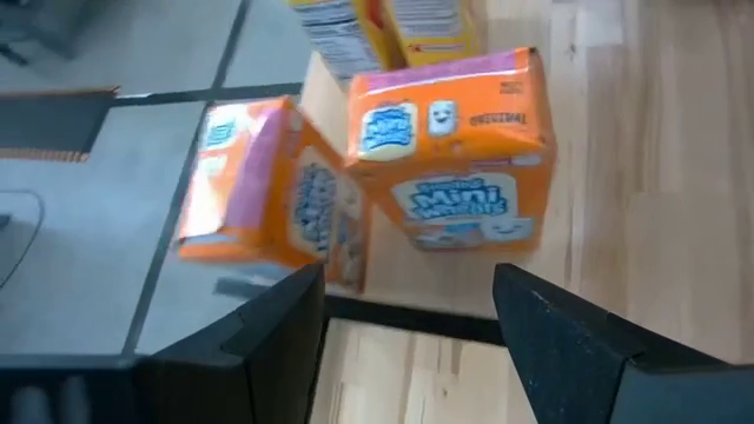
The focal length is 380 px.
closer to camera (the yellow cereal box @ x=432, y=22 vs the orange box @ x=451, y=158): the orange box
